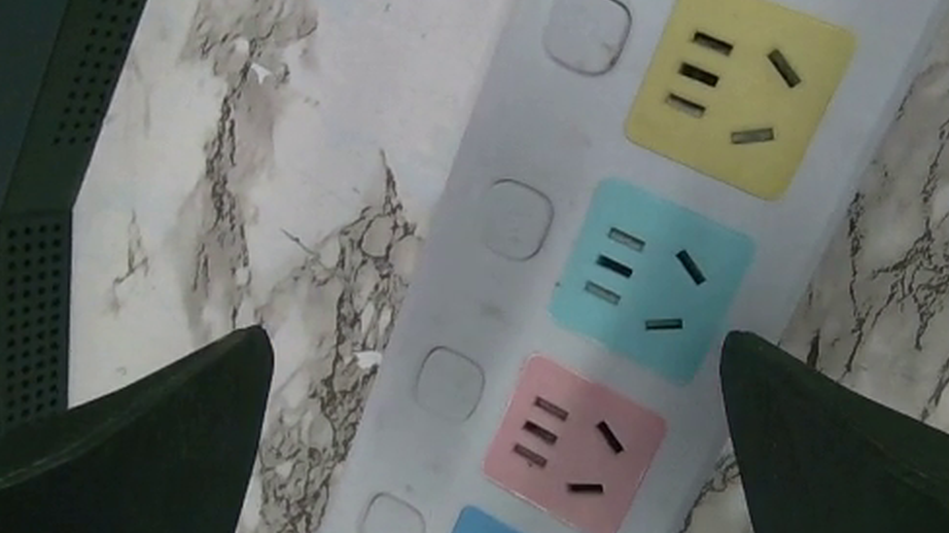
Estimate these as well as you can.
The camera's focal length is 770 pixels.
<question>If you stood in front of the camera facing into its lens, which hand would be on the side of the black perforated box at x=18, y=127: right or left?</question>
<answer>right</answer>
<question>Suppose the image were accidentally flipped left-to-right. On which side of centre would the black perforated box at x=18, y=127 then be, right or left?</question>
<answer>right</answer>
